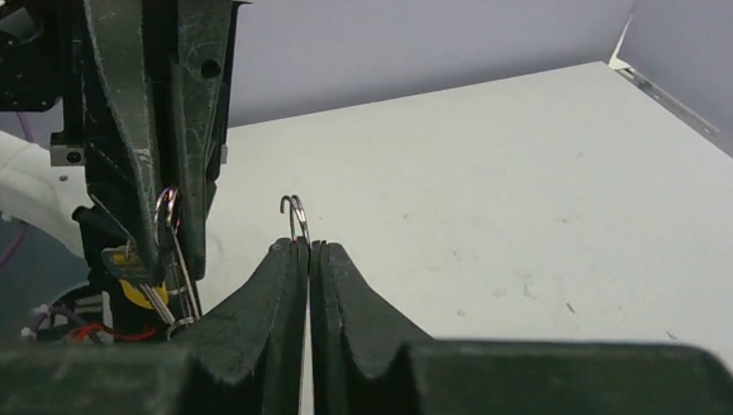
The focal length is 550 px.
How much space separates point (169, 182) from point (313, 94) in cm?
59.8

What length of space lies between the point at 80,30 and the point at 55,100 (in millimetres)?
136

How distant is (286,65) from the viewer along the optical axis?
725 millimetres

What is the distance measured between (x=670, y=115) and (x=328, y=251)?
832 millimetres

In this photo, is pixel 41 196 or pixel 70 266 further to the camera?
pixel 70 266

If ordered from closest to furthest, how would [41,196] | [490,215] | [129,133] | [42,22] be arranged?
1. [129,133]
2. [42,22]
3. [41,196]
4. [490,215]

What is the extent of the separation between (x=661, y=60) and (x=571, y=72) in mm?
132

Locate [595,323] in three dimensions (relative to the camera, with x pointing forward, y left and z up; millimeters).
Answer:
(552, -219, -111)

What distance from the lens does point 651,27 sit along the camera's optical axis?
879 mm

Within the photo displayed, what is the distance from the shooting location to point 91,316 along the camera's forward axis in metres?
0.502

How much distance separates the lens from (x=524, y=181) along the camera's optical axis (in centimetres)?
69.5

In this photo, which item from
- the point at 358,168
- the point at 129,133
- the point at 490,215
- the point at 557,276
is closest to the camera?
the point at 129,133

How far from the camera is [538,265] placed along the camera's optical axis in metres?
0.601

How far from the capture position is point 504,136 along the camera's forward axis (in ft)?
2.499

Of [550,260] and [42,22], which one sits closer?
[42,22]

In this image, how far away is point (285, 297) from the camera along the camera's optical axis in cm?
10.7

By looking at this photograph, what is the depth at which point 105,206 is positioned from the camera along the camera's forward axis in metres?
0.221

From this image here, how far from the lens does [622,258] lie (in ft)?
2.023

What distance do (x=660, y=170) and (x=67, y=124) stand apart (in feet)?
2.328

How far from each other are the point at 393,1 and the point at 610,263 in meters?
0.416

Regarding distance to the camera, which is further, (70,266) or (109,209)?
(70,266)

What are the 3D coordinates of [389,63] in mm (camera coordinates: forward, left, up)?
(789, -31, 207)

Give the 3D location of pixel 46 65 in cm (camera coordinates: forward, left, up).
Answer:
(29.2, 18.1, 8.1)
